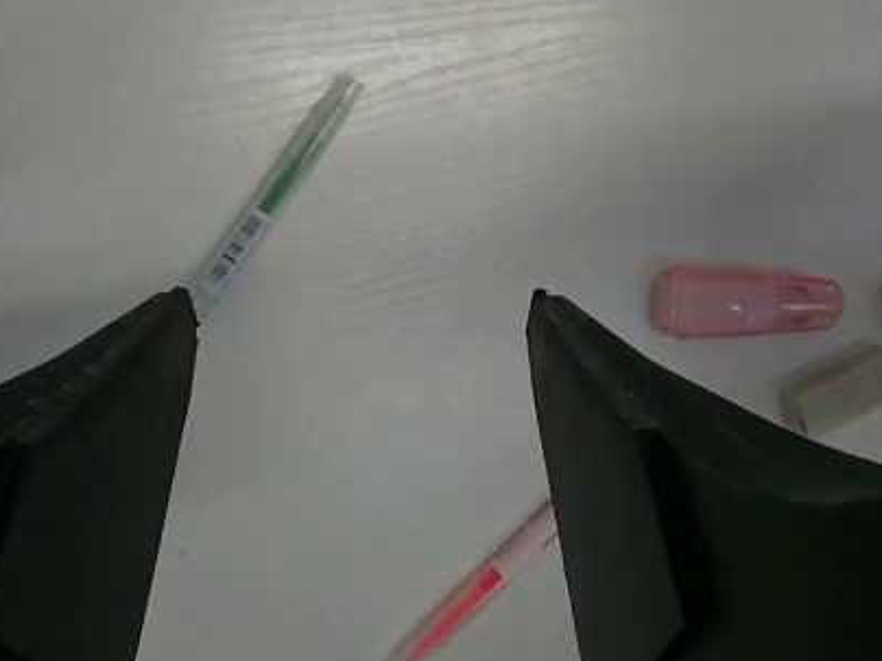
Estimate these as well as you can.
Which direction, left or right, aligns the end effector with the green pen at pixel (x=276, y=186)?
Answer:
left
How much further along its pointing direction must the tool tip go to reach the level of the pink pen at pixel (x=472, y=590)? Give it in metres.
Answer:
0.011
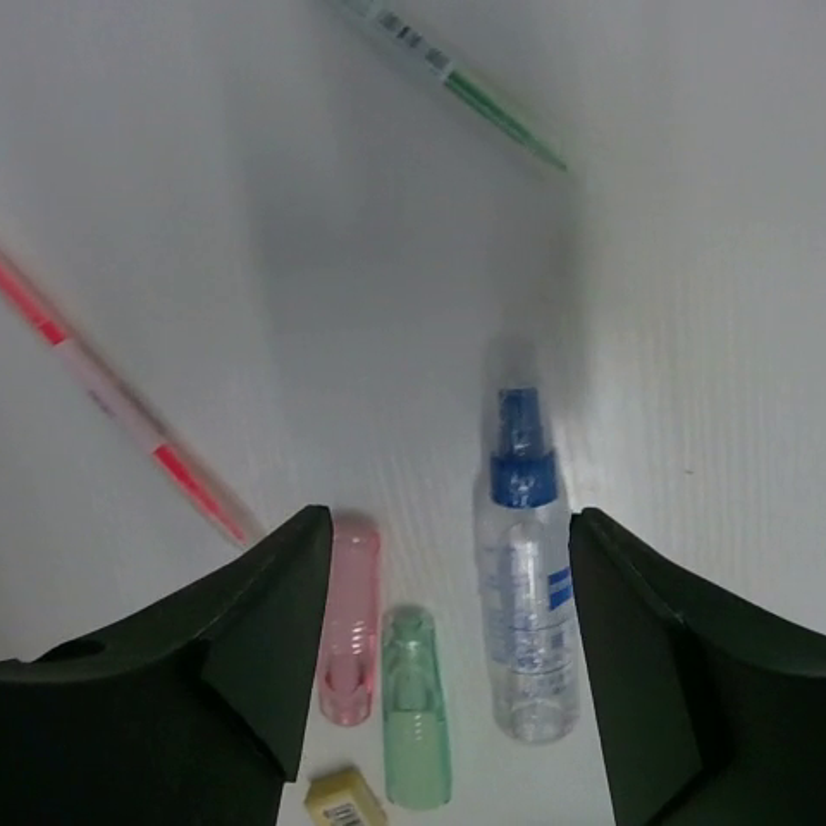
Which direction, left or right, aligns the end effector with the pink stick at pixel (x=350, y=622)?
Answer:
left
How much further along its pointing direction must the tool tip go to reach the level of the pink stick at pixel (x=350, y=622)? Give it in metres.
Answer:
0.027
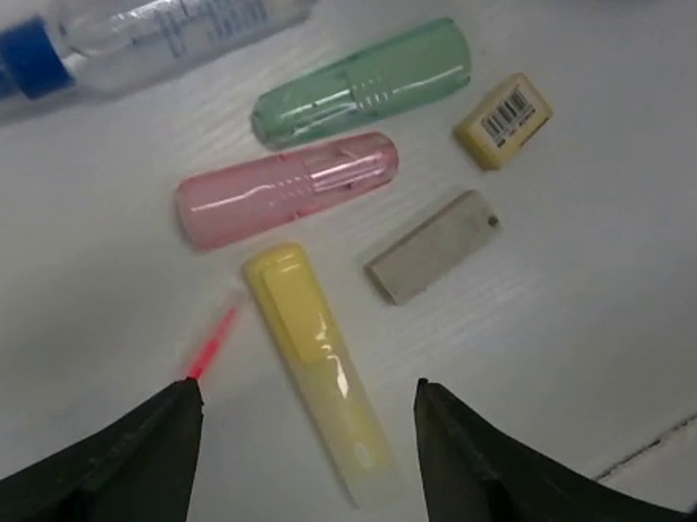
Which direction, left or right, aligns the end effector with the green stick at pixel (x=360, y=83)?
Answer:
right
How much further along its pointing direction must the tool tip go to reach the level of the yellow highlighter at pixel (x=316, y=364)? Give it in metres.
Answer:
0.062
